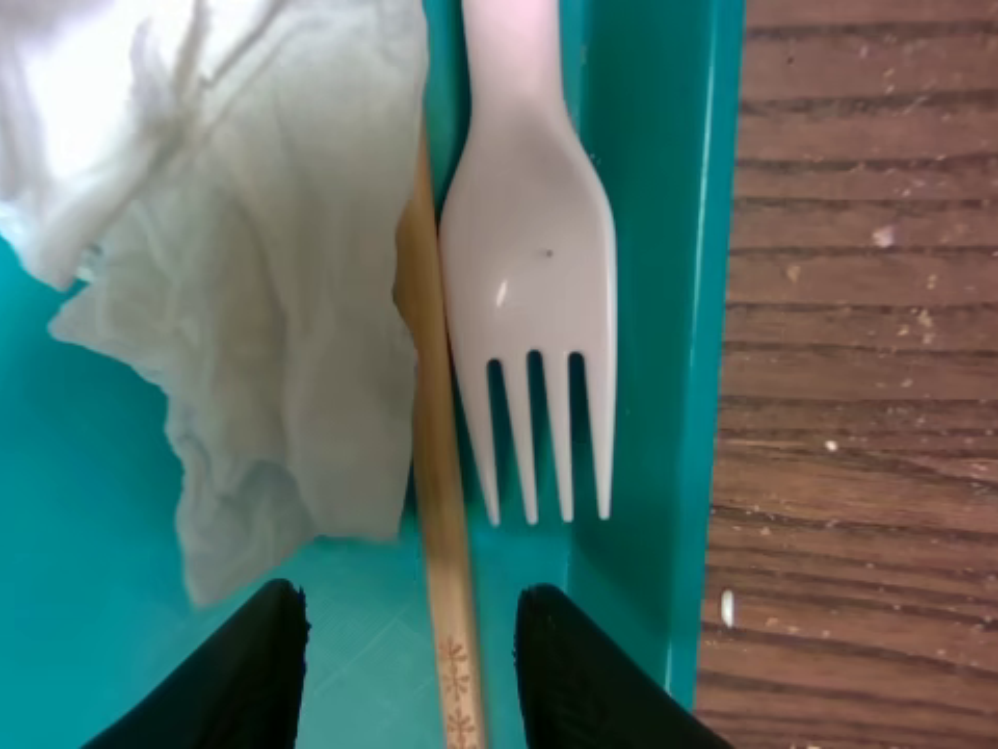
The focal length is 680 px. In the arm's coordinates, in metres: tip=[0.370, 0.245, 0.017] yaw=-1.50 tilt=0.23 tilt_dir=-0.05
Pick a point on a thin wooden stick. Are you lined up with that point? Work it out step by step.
Thin wooden stick: at (439, 500)
Going straight down, the gripper lands at: (403, 559)
Gap right in the image ≈ 0.006 m
Gap up in the image ≈ 0.014 m
Image right, in the arm's axes = (cos(yaw), sin(yaw)) = (cos(-1.50), sin(-1.50)) = (0.071, -0.997)
Image up, in the arm's axes = (-sin(yaw), cos(yaw)) = (0.997, 0.071)
Move = gap right * image right + gap up * image up = 0.006 * (0.071, -0.997) + 0.014 * (0.997, 0.071) = (0.014, -0.005) m
New position = tip + move = (0.370, 0.245) + (0.014, -0.005) = (0.384, 0.240) m
Distance to move = sqrt(0.014^2 + (-0.005)^2) = 0.015 m
Lined up (within 0.02 m)? 0.015 < 0.02, so yes
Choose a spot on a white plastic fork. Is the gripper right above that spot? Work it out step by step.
White plastic fork: at (529, 313)
Going straight down, the gripper lands at: (403, 559)
Gap right in the image ≈ 0.017 m
Gap up in the image ≈ 0.042 m
Image right, in the arm's axes = (cos(yaw), sin(yaw)) = (cos(-1.50), sin(-1.50)) = (0.071, -0.997)
Image up, in the arm's axes = (-sin(yaw), cos(yaw)) = (0.997, 0.071)
Move = gap right * image right + gap up * image up = 0.017 * (0.071, -0.997) + 0.042 * (0.997, 0.071) = (0.043, -0.014) m
New position = tip + move = (0.370, 0.245) + (0.043, -0.014) = (0.413, 0.231) m
Distance to move = sqrt(0.043^2 + (-0.014)^2) = 0.045 m
Lined up (within 0.02 m)? 0.045 >= 0.02, so no
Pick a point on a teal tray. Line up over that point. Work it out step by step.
Teal tray: at (1, 583)
Going straight down, the gripper lands at: (403, 559)
Gap right in the image ≈ -0.068 m
Gap up in the image ≈ -0.005 m
Image right, in the arm's axes = (cos(yaw), sin(yaw)) = (cos(-1.50), sin(-1.50)) = (0.071, -0.997)
Image up, in the arm's axes = (-sin(yaw), cos(yaw)) = (0.997, 0.071)
Move = gap right * image right + gap up * image up = -0.068 * (0.071, -0.997) + (-0.005) * (0.997, 0.071) = (-0.010, 0.067) m
New position = tip + move = (0.370, 0.245) + (-0.010, 0.067) = (0.360, 0.312) m
Distance to move = sqrt((-0.010)^2 + 0.067^2) = 0.068 m
Lined up before moving (within 0.02 m)? 0.068 >= 0.02, so no
